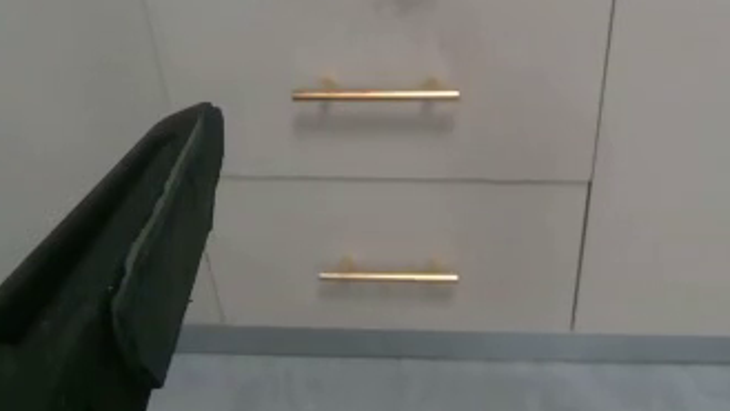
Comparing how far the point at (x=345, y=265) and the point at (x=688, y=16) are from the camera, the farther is the point at (x=345, y=265).
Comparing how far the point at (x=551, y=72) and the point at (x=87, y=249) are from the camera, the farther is the point at (x=551, y=72).
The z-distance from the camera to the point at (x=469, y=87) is 64.1 centimeters.
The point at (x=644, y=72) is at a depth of 60.8 centimeters.
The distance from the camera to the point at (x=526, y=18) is 58.9 centimeters.
